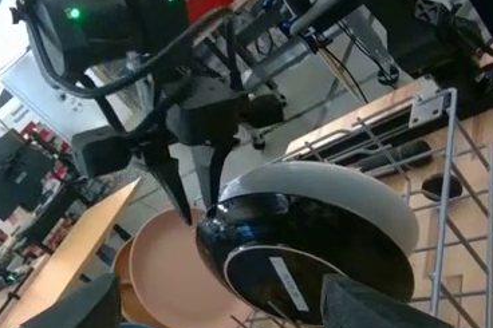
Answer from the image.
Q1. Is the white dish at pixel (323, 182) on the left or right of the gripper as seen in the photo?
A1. right

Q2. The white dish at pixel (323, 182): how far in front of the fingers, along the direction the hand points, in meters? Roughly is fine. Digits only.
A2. 0.27

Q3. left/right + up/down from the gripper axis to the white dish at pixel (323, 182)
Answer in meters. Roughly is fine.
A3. right: 0.11 and down: 0.05

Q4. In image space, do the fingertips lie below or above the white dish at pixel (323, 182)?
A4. below

